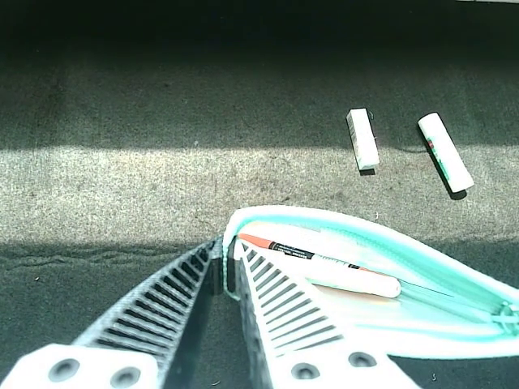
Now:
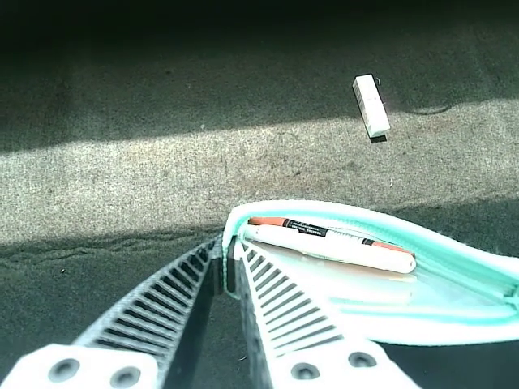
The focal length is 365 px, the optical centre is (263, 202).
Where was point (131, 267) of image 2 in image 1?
[109, 281]
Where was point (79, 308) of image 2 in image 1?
[51, 319]
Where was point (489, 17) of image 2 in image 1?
[480, 65]
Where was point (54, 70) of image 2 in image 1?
[49, 71]
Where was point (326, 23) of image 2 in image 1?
[325, 54]
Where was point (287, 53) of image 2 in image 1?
[286, 79]
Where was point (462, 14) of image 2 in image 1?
[455, 59]
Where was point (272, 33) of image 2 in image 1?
[273, 58]
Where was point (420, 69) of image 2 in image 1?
[412, 108]
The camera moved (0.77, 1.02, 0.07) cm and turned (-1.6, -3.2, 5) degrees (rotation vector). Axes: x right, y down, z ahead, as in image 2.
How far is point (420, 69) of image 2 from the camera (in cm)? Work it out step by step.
In image 1: (412, 108)
Lens distortion: small
Corrected for the turn = (412, 108) rotated by (1.6, 3.2, -5) degrees = (428, 81)
Parallax in y = 81 - 69 = 12 px
Pixels from centre = 81 - 202 = -121 px
Depth = (focal length * move down - pixels from centre * move ahead) / parallax = (365 * 1.02 - (-121) * 0.07) / 12 = (372.3 - (-8.47)) / 12 = 380.77 / 12 = 31.7 cm
